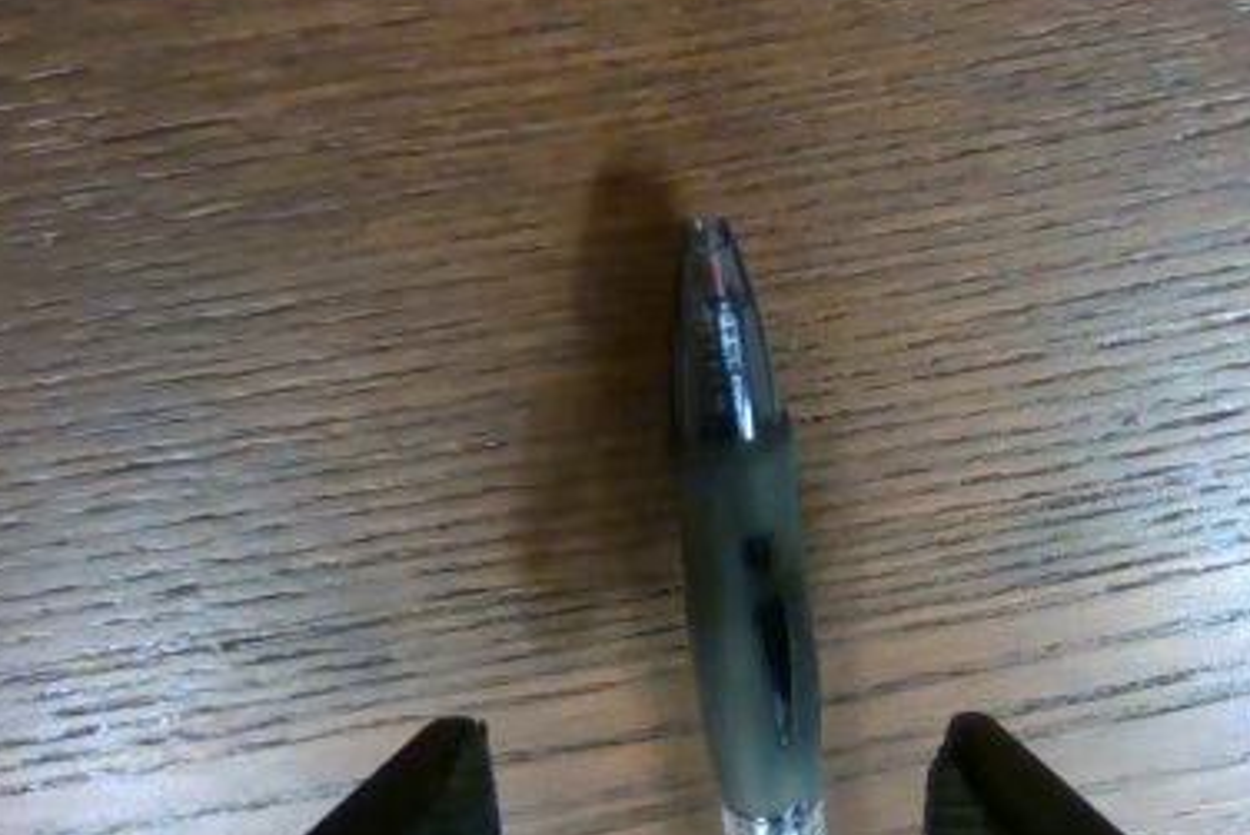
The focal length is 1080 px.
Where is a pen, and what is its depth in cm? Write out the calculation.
Location: (739, 520)
Opposite edges: (686, 612), (804, 596)
Size in pixels = √((804 − 686)² + (612 − 596)²) = 119 px
Physical size ≈ 1.0 cm
Depth = focal length × physical size ÷ size in pixels = 1080 × 1.0 ÷ 119 = 9.1 cm
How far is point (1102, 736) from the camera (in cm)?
11.6
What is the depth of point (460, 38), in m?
0.082
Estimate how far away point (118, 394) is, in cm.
9.2
